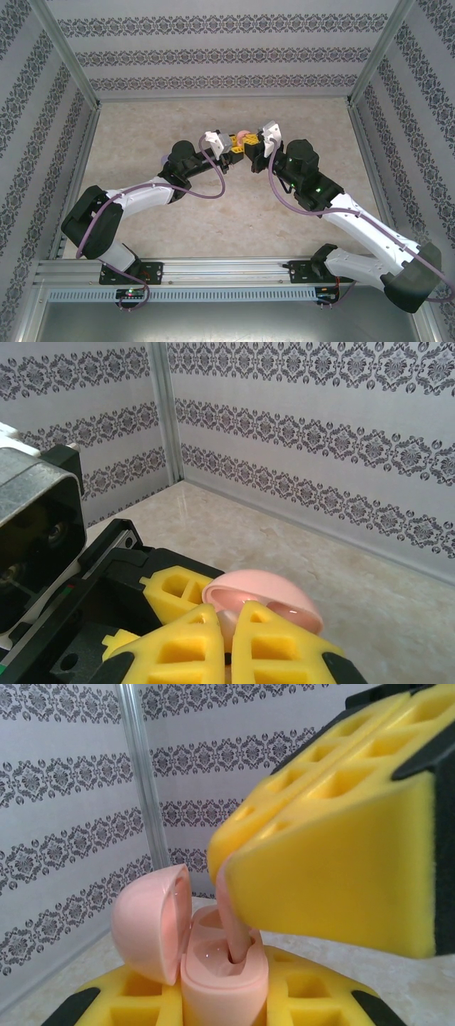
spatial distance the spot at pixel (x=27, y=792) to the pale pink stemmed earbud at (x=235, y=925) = 56.1 centimetres
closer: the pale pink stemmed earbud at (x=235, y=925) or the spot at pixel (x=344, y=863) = the spot at pixel (x=344, y=863)
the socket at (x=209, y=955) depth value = 7.0 centimetres
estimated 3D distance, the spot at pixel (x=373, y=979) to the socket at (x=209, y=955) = 45.1 centimetres
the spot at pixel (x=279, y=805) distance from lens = 6.6 centimetres
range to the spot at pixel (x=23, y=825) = 48.6 centimetres
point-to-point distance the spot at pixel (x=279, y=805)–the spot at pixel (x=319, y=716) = 55.5 centimetres
